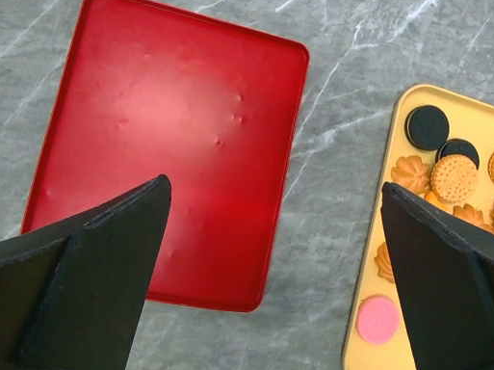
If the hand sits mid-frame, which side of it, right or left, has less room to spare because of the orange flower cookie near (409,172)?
right

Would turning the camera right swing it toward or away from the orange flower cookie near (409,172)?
toward

